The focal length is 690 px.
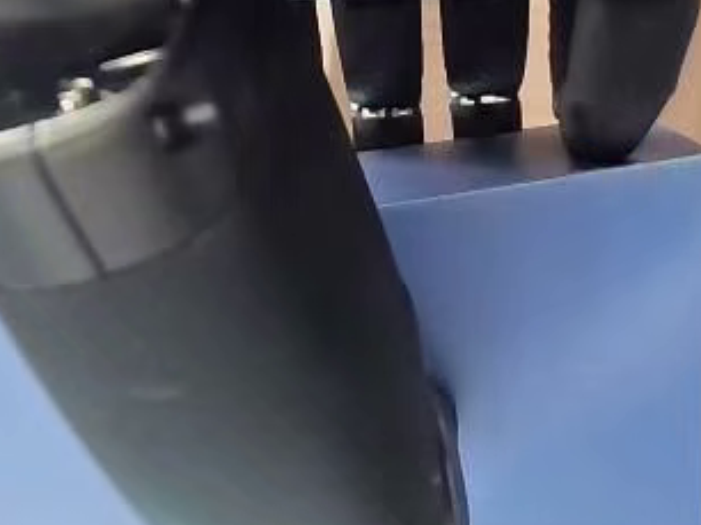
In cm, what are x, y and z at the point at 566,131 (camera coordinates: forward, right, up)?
(11.2, 3.7, 2.2)

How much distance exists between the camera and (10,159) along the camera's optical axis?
51 millimetres

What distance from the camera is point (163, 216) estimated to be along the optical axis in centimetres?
5.5

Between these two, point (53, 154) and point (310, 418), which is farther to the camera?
point (310, 418)

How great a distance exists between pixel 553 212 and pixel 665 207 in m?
0.019

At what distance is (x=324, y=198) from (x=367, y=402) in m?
0.026

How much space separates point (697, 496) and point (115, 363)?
0.403ft

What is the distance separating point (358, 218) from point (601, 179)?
5.0 cm

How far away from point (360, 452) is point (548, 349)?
0.048 meters

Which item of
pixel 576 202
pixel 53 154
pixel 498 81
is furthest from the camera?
pixel 498 81

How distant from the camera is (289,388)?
0.072 m

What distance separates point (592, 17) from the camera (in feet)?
0.308

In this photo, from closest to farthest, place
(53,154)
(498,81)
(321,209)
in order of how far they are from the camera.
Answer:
(53,154) → (321,209) → (498,81)

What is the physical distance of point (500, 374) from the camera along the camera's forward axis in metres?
0.120

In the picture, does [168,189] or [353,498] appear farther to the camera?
[353,498]

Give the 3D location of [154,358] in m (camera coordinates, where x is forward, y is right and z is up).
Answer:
(0.063, -0.017, -0.008)

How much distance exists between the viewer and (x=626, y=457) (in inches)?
5.17

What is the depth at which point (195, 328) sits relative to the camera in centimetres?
6.2

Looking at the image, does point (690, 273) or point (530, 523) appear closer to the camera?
point (690, 273)

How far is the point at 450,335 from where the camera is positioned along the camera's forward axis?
4.55 inches

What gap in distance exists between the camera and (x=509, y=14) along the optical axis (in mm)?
121

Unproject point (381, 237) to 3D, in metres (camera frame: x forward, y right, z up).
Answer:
(0.084, 0.004, 0.003)

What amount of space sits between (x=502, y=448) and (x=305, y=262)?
0.075 meters
